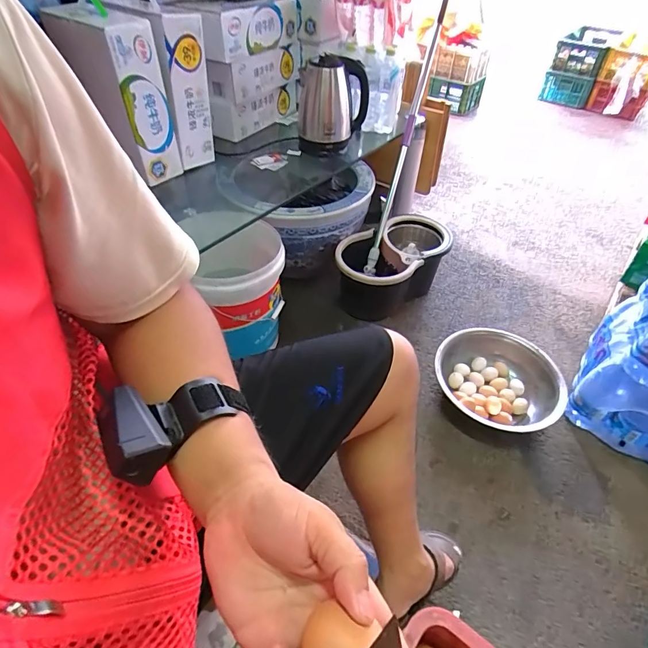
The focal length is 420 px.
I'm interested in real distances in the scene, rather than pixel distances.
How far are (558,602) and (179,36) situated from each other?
4.537ft

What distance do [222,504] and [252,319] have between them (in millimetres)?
818

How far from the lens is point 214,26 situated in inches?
39.66

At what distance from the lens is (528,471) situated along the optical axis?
1.00m

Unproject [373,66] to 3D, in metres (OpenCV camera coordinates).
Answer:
(0.142, -0.747, 1.208)

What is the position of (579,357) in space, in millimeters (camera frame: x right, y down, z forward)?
(743, 96, 1212)

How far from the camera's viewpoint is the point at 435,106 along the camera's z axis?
141.1 centimetres

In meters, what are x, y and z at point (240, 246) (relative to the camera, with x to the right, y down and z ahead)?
(-0.241, -0.223, 1.201)

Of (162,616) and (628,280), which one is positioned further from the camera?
(628,280)

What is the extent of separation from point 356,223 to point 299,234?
7.85 inches

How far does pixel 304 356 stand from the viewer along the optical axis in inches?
19.91

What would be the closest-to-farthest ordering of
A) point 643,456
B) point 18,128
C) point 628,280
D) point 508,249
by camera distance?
1. point 18,128
2. point 643,456
3. point 628,280
4. point 508,249

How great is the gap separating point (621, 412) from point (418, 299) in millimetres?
652

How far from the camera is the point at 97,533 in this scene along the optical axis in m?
0.26

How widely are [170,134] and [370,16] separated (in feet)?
2.09

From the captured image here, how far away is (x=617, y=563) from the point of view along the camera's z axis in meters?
0.86

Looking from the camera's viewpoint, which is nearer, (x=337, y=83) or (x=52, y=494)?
(x=52, y=494)

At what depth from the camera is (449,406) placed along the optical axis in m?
1.11

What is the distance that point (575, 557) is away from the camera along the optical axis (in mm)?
866

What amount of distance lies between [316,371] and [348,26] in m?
1.12

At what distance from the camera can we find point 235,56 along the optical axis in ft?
3.48

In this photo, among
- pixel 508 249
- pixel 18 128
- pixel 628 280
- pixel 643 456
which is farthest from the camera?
pixel 508 249

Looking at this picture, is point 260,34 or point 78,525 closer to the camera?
point 78,525
